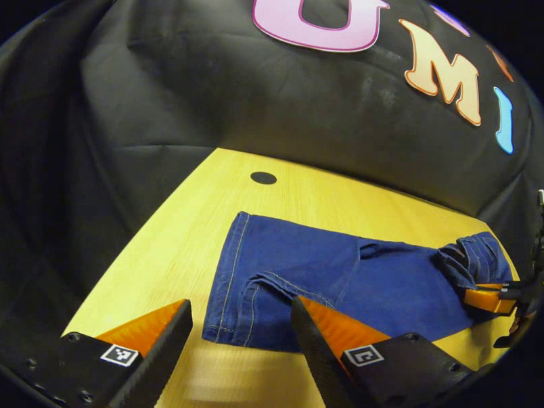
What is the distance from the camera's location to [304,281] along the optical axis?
213 millimetres

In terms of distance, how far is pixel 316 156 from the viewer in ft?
1.668

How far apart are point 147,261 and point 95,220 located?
20.85 inches

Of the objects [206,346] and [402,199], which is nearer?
[206,346]

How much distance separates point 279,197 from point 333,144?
224 millimetres

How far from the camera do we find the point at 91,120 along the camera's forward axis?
0.393 metres

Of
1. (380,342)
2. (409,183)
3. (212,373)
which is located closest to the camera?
(380,342)

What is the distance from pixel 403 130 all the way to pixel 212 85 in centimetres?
46.3

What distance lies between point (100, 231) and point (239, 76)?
0.664 m

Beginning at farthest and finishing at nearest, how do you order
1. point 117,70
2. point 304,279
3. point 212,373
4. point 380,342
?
point 117,70 → point 304,279 → point 212,373 → point 380,342

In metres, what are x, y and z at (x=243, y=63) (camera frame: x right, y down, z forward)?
(-0.049, -0.351, 0.380)

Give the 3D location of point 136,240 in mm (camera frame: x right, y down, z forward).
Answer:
(-160, 49, 218)

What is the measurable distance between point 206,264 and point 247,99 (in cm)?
40.4

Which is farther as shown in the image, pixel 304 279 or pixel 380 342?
pixel 304 279

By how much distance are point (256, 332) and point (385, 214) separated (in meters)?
0.377

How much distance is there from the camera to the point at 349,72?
37.0 centimetres

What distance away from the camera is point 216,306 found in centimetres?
17.0

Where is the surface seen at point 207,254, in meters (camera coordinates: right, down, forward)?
(-0.072, 0.065, 0.230)

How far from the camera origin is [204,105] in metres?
0.441

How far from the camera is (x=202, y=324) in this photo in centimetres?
15.4

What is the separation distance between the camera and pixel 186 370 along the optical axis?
0.366 ft

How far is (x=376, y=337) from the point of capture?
83 mm

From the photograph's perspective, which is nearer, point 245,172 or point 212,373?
point 212,373
